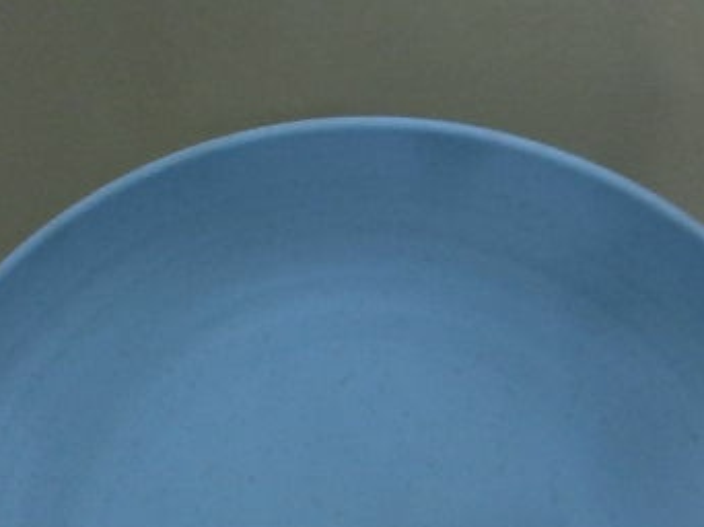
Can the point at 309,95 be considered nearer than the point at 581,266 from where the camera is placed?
No

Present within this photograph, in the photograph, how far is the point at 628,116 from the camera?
22.3 cm

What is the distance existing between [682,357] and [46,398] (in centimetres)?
14.3

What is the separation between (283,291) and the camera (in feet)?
0.72

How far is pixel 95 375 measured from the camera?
0.721 ft

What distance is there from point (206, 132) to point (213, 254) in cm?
3.5

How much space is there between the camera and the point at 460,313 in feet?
0.72

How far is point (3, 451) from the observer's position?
0.708 feet

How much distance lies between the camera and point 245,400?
0.22 metres

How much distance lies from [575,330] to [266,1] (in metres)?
0.11

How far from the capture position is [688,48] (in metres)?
0.22

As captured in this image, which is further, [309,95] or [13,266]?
[309,95]

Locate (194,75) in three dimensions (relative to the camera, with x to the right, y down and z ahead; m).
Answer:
(-0.039, -0.047, 0.235)

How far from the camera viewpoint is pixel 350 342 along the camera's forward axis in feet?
0.73

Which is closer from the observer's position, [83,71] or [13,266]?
[13,266]

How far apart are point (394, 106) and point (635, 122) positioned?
0.06m

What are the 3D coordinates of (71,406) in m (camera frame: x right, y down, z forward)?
(-0.065, 0.033, 0.219)

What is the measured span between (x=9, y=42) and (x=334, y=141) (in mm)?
96

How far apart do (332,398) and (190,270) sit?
0.145 feet

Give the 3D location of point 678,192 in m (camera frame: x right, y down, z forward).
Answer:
(0.075, -0.016, 0.220)

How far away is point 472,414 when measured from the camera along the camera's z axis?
0.713ft
